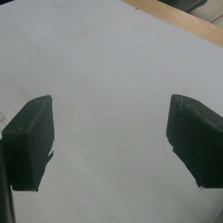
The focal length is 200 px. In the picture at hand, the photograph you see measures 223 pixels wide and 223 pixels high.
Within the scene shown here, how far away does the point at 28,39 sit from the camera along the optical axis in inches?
13.22

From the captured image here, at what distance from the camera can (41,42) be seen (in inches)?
13.11

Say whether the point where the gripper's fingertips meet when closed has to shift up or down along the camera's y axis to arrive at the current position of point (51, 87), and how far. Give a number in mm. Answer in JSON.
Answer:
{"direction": "up", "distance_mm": 39}

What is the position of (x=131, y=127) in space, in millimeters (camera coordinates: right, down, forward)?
(23, 19, 240)

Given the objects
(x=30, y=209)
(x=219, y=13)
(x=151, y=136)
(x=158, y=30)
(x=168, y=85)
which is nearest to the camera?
(x=30, y=209)

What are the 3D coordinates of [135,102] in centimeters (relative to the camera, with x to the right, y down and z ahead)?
(3.0, -1.1, 26.3)

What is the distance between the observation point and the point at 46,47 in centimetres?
32.5

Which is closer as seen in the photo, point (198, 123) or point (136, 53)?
point (198, 123)

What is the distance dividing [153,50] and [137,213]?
24.8cm

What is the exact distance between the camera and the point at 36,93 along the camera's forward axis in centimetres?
26.3

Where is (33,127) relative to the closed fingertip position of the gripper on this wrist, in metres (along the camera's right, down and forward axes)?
(-0.029, -0.001, -0.041)

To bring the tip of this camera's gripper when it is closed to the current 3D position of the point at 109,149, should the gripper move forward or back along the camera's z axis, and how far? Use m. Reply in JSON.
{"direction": "forward", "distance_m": 0.107}

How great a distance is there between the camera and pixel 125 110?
10.00 inches

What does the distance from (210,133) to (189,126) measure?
0.039 feet

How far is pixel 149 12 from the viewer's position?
453mm

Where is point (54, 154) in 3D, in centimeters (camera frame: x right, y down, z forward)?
(-6.1, 4.6, 21.2)

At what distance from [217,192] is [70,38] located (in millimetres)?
303

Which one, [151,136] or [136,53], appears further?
[136,53]

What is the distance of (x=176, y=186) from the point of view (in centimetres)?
20.1

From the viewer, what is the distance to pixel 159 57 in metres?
0.325

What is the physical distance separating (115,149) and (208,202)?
0.327 feet

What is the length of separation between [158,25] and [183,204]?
31.3cm

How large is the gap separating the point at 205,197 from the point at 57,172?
0.143 metres

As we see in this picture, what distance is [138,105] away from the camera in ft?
0.856

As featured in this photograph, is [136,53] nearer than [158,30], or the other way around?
[136,53]

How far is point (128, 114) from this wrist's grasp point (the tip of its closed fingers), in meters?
0.140

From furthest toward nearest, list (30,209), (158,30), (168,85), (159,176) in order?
(158,30)
(168,85)
(159,176)
(30,209)
